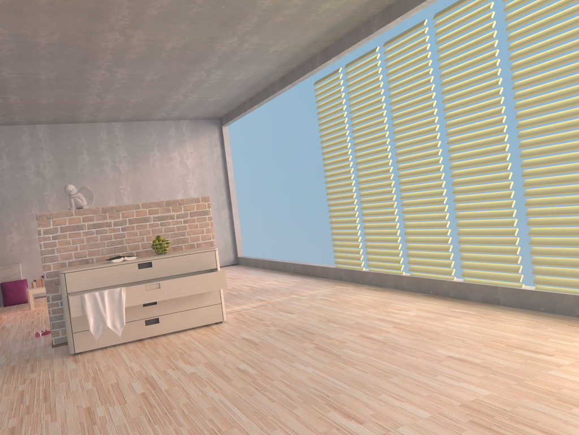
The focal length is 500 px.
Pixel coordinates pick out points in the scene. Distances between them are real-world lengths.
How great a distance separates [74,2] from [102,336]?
7.81 ft

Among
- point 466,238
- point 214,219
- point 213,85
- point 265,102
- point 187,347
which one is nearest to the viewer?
point 187,347

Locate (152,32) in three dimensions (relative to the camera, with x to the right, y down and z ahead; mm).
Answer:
(-1153, -1559, 4233)

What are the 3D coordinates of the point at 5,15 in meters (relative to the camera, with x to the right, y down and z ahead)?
(-2.03, -1.44, 3.58)

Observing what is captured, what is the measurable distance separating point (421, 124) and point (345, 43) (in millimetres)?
1337

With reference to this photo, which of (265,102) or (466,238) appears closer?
(466,238)

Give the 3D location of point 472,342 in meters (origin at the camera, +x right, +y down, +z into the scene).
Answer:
(1.03, 0.70, 2.81)

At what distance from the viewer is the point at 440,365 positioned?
8.28 ft

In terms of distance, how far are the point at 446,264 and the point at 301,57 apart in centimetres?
279

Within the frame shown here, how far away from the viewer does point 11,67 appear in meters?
4.68

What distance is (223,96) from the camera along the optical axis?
22.3 ft

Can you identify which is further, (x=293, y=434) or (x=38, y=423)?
(x=38, y=423)

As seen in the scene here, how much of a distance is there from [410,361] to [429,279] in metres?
1.69

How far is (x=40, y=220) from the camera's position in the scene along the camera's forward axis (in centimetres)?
392

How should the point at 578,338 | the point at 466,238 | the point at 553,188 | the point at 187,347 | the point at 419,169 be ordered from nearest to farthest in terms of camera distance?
the point at 578,338 < the point at 553,188 < the point at 187,347 < the point at 466,238 < the point at 419,169

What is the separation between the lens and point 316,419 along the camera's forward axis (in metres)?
2.06

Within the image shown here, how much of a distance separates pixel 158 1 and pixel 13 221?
4.76 meters

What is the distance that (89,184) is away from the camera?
750 centimetres

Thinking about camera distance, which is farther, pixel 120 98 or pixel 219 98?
pixel 219 98

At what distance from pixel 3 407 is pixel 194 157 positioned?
590 centimetres

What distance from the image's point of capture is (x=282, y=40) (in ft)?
15.8

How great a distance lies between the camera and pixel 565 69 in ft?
9.80

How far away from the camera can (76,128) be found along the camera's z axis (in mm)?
7442
